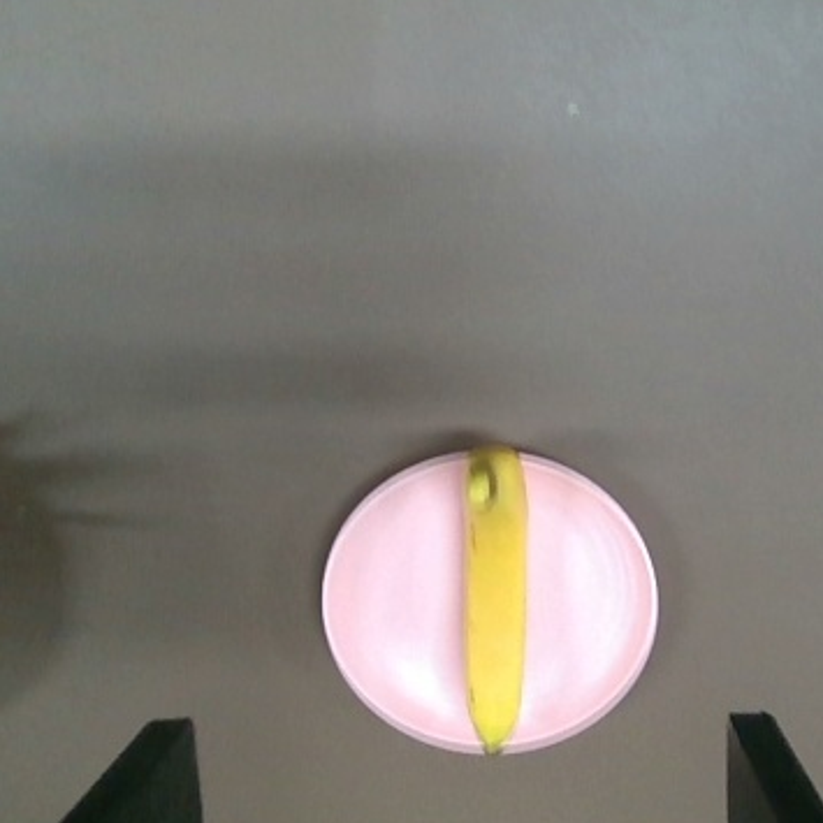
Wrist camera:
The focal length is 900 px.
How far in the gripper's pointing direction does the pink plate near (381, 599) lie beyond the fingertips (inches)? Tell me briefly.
15 in or so.

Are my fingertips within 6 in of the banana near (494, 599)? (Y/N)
N

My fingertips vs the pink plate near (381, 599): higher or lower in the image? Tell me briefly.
The fingertips are lower in the image.

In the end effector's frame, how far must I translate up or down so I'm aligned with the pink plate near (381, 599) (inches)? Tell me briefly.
It's 4 in down in the gripper's frame.

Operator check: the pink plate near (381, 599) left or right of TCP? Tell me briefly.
My answer: left.

